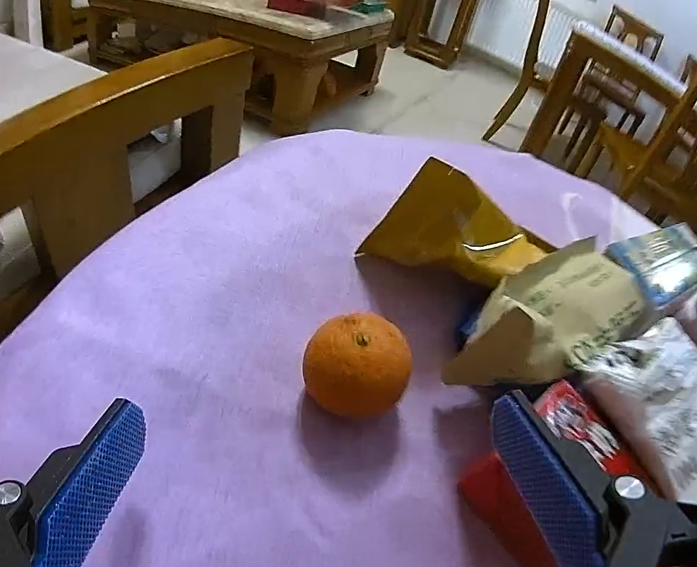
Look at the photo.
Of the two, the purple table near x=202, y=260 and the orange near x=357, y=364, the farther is the purple table.
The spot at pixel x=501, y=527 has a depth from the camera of 12.6 centimeters.
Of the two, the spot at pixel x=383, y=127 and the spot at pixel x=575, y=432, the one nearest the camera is the spot at pixel x=575, y=432.
